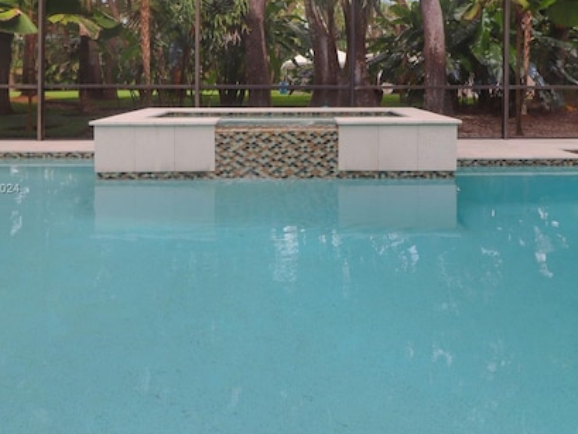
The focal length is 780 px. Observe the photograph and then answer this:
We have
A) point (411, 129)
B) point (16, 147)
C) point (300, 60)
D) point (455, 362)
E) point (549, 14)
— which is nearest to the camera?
point (455, 362)

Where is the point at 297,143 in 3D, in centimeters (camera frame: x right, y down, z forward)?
(8, -73, 776)

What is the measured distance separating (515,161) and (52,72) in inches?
387

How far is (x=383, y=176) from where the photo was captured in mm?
7726

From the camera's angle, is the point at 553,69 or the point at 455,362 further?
the point at 553,69

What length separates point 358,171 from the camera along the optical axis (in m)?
7.71

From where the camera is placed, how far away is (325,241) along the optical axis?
482 cm

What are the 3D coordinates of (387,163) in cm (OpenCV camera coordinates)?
(97, -53, 767)

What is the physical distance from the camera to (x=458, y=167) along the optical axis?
8.57 metres

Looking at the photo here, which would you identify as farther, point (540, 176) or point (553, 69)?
point (553, 69)

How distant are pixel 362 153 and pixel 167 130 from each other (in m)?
1.92

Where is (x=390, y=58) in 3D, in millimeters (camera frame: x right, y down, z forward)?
(1860, -2895, 14222)

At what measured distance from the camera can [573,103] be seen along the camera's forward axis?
15.2m

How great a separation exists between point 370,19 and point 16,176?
8.33 m

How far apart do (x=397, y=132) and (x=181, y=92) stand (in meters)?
6.68

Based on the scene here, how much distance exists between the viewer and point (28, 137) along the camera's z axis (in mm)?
12358

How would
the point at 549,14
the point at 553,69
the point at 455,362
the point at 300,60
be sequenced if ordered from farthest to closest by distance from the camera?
the point at 300,60
the point at 553,69
the point at 549,14
the point at 455,362

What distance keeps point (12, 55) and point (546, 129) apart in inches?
396

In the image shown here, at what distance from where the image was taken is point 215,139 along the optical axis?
7675 mm

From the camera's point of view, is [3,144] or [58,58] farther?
[58,58]

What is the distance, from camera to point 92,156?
9.43 metres

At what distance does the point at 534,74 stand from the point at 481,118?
132cm

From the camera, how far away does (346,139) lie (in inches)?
301
